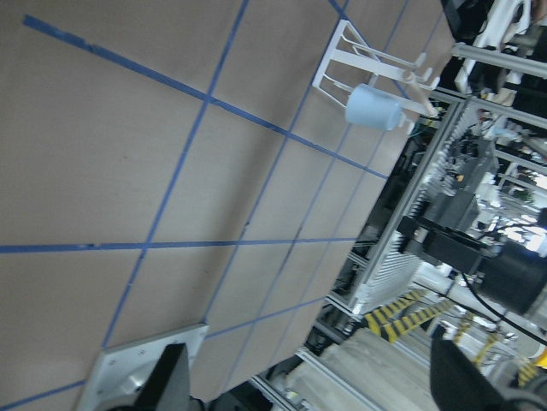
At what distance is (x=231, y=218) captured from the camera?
0.789m

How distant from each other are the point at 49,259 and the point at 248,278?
537mm

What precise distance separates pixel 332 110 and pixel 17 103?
66.4cm

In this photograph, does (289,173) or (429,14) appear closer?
(289,173)

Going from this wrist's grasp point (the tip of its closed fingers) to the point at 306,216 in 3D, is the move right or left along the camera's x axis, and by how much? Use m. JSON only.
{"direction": "right", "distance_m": 0.068}

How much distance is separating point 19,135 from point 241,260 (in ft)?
1.868

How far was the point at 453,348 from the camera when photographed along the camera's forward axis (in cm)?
13.4

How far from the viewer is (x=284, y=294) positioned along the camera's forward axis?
1.228 meters

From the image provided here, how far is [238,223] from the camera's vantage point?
32.33 inches

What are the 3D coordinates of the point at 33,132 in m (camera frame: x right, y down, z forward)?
(-0.252, -0.075, 0.408)

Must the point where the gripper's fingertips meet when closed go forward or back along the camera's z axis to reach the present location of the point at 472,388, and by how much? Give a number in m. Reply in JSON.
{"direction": "back", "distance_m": 0.045}

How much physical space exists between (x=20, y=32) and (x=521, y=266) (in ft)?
1.969

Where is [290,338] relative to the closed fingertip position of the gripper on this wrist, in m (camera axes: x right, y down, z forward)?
(0.036, 0.445, 1.331)

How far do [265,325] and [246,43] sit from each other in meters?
0.882

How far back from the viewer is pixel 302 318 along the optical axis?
148.9 cm

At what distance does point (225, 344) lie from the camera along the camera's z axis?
104.7cm

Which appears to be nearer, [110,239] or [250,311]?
[110,239]

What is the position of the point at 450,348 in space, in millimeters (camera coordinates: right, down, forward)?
(59, 49, 135)

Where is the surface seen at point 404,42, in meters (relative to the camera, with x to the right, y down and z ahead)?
(0.341, -0.435, 1.058)

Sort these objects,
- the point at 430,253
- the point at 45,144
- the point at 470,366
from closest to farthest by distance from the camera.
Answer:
the point at 470,366
the point at 45,144
the point at 430,253

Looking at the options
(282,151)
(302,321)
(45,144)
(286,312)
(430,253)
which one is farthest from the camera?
(302,321)

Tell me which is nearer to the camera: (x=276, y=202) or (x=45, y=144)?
(x=45, y=144)

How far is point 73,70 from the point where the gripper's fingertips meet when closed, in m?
0.390

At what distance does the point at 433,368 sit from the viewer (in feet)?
0.459

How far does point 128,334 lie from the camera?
70.0cm

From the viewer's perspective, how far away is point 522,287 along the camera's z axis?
48.9 centimetres

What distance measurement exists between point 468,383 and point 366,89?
70.4 cm
